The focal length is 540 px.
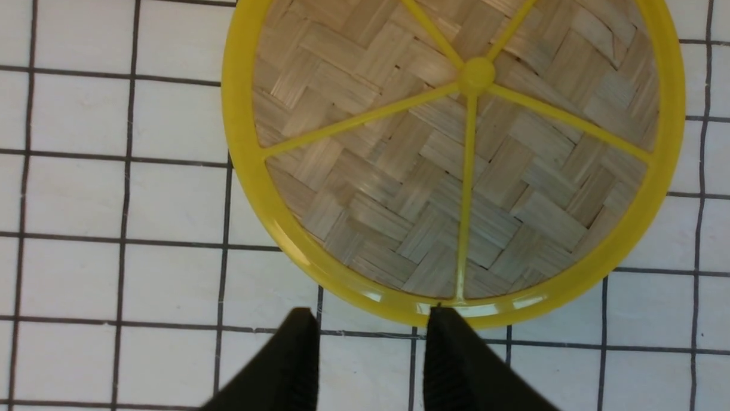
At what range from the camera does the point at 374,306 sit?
24.7 centimetres

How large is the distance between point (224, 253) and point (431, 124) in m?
0.12

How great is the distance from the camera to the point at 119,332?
257 mm

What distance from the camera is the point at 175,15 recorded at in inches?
10.41

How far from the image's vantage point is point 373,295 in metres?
0.25

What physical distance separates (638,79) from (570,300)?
0.11m

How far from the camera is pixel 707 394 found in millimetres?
275

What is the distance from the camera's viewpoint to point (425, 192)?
0.782 ft

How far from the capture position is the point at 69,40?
0.855 ft

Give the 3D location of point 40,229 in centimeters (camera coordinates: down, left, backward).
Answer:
(1.1, 15.4, -25.6)

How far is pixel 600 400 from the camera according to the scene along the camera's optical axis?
27.2cm

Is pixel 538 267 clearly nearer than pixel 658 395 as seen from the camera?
Yes

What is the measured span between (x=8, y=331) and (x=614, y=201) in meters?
0.29

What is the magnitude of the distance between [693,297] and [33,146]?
1.097 ft

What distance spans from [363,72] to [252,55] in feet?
0.17

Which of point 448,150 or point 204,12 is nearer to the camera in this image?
point 448,150

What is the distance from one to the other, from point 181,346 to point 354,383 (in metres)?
0.09

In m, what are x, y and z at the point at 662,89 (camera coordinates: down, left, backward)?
(-0.055, -0.141, -0.258)

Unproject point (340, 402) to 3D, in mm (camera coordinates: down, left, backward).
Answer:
(96, 12, -263)

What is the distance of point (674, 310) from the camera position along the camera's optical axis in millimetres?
276
